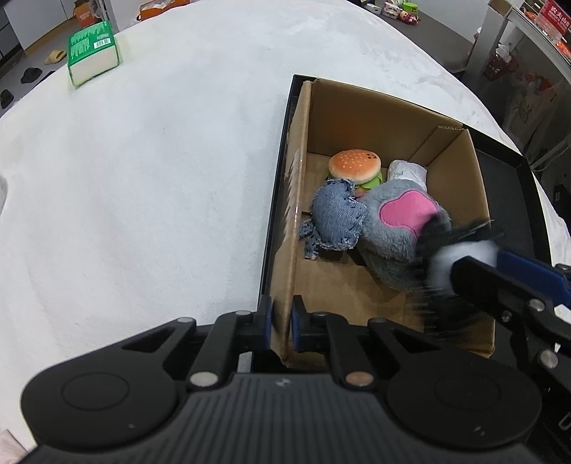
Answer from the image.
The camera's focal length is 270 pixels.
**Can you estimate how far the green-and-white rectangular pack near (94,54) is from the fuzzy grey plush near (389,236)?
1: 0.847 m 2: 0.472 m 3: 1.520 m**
2

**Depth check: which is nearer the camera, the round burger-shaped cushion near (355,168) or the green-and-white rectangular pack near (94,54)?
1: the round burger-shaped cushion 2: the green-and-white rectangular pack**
1

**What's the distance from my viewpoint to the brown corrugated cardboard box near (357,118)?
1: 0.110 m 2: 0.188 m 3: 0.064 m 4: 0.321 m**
2

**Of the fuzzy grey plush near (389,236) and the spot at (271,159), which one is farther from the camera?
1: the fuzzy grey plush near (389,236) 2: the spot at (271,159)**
2

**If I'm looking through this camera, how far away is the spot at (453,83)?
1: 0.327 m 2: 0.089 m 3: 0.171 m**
1

